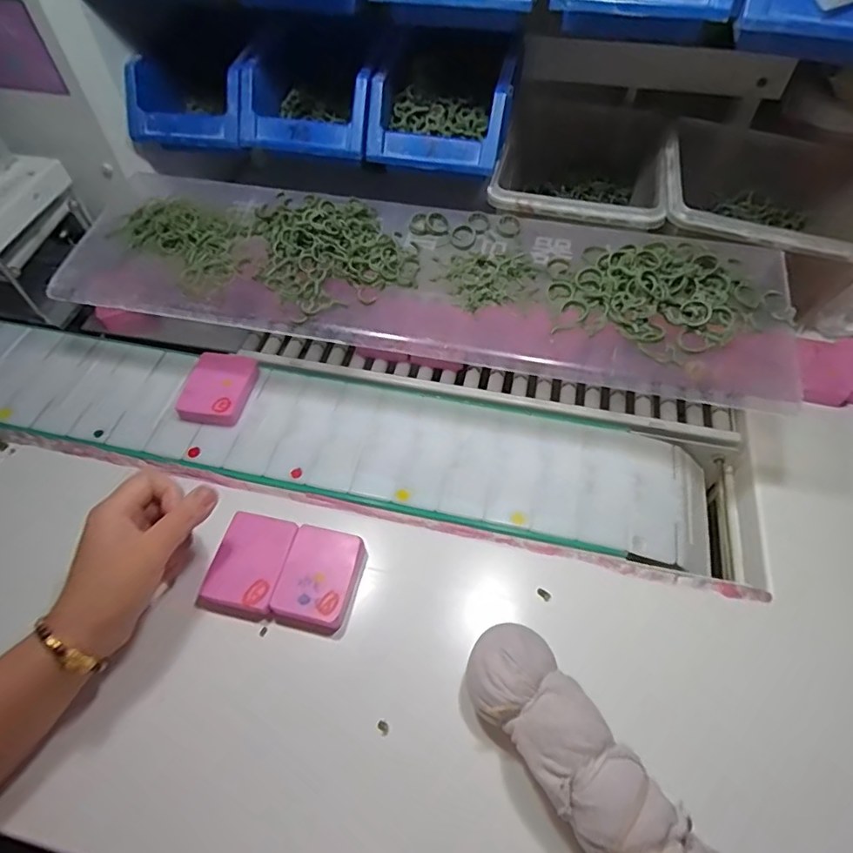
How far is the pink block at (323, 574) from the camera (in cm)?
41.2
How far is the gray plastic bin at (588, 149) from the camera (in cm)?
57.0
